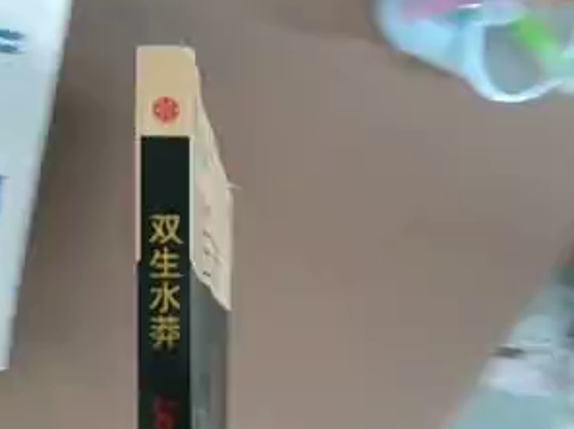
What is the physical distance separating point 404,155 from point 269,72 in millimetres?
144

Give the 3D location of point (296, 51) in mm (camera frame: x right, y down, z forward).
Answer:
(5, -106, 502)

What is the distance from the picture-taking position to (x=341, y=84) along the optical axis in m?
0.532

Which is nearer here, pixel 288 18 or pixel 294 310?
pixel 288 18

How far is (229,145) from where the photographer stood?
50.9cm

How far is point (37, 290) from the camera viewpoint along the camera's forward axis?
0.487m

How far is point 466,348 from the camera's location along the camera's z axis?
75.0 cm

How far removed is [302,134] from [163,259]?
40.5 cm

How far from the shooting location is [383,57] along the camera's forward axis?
1.764 ft

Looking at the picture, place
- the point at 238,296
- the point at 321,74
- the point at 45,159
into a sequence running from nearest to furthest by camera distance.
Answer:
the point at 45,159 → the point at 321,74 → the point at 238,296

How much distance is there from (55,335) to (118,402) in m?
0.090

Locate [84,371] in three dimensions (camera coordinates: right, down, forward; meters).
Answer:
(-0.150, 0.117, 0.536)

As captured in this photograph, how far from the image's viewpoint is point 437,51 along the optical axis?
0.499m

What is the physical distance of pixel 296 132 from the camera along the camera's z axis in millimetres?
531

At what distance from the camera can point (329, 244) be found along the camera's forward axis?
1.954 ft

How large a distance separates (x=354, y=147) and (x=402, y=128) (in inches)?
1.64

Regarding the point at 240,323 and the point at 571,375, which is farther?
the point at 571,375

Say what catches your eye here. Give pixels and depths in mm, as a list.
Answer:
- book [171, 286]: 135 mm
